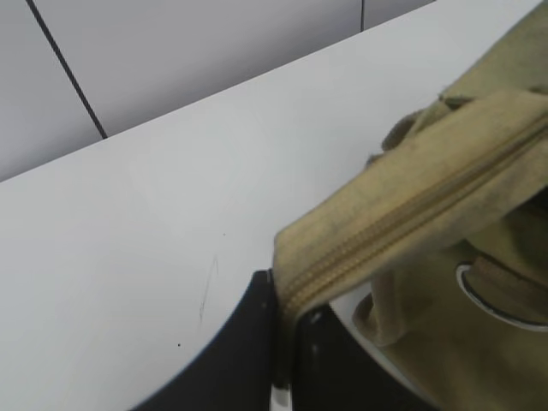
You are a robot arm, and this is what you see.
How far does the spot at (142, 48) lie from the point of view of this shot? The spot at (142, 48) appears at a camera distance of 43.4 centimeters.
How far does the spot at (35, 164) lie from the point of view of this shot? The spot at (35, 164) appears at a camera distance of 44.8 centimeters.
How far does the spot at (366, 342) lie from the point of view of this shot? The spot at (366, 342) appears at a camera distance of 27.6 centimeters.
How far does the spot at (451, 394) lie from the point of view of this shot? The spot at (451, 394) appears at a camera distance of 24.7 centimeters.
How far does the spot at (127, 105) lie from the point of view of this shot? The spot at (127, 105) appears at a camera distance of 46.5 centimeters.
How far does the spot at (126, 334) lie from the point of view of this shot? The spot at (126, 334) appears at a camera distance of 30.0 centimeters.
